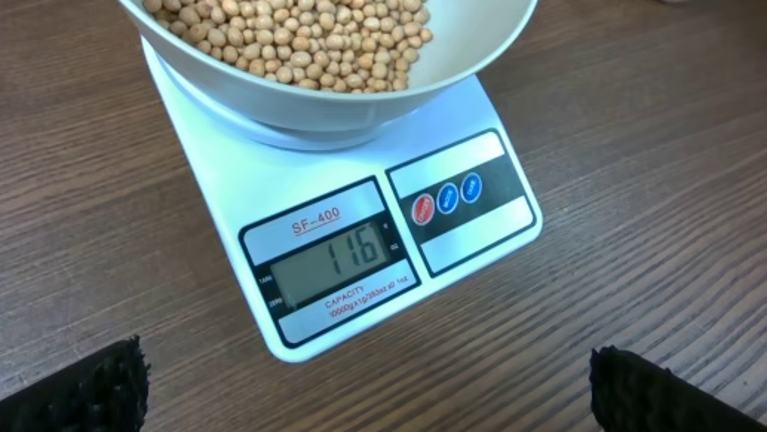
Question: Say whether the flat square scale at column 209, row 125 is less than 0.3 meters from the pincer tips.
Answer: Yes

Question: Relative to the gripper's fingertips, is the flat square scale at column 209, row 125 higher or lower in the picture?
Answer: Higher

